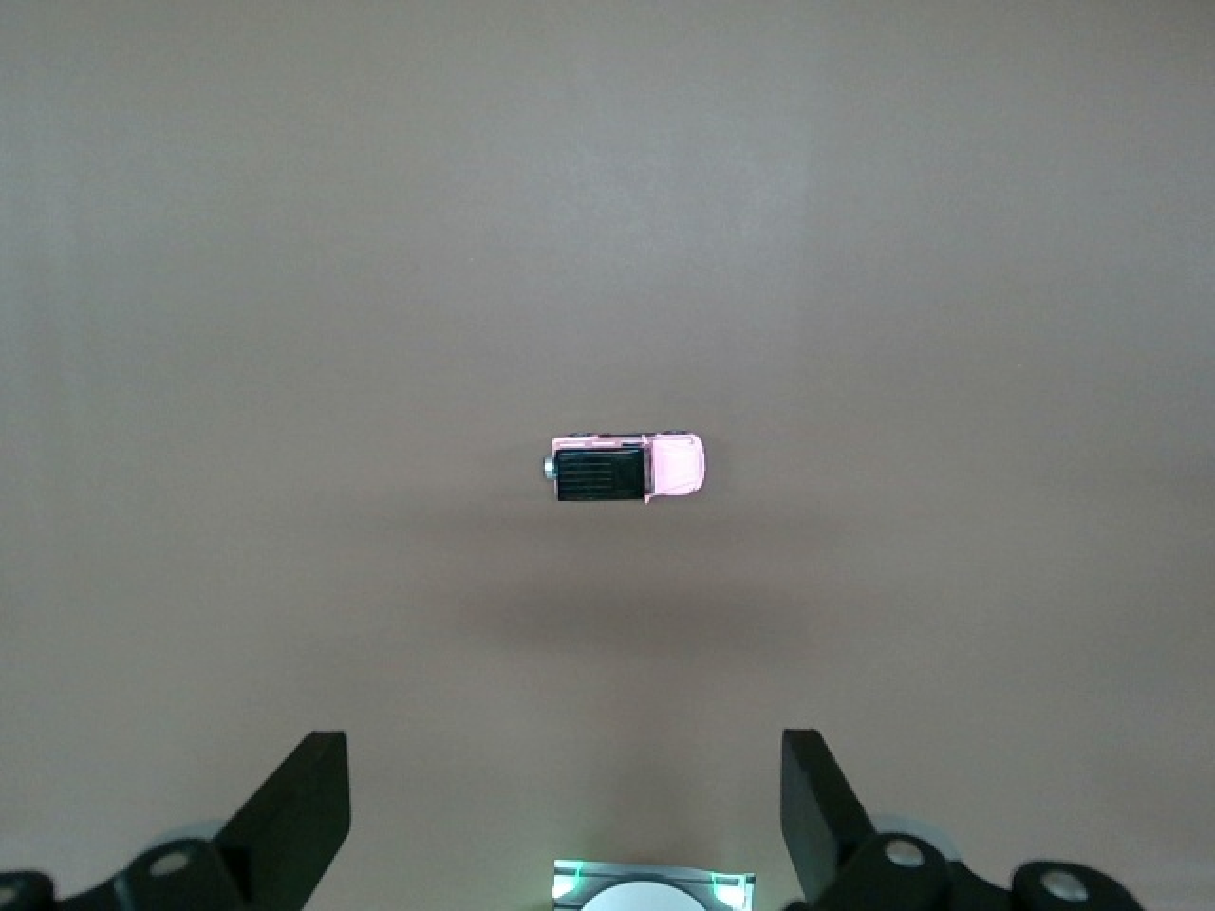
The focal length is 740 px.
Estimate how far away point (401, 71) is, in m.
0.57
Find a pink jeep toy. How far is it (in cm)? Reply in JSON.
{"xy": [593, 465], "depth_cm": 59.0}
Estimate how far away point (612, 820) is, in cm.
69.6
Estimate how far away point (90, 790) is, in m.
0.71
